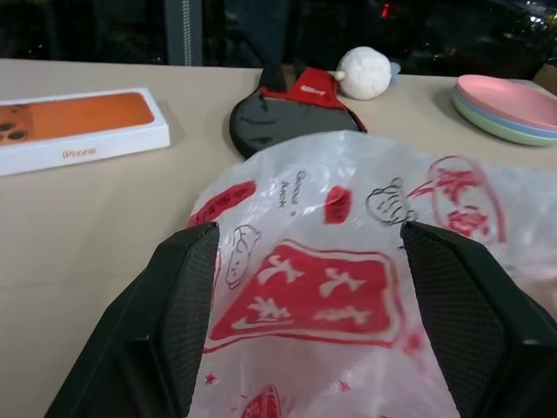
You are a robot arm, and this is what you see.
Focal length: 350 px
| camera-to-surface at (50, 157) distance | 12.8 inches |
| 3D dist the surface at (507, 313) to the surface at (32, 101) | 18.1 inches |
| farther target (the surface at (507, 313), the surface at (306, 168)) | the surface at (306, 168) |
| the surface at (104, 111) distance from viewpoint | 14.6 inches |
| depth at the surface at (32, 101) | 14.7 inches |
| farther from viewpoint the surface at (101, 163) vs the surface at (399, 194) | the surface at (101, 163) |
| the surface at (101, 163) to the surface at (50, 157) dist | 1.7 inches |
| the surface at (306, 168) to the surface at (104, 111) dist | 10.5 inches |
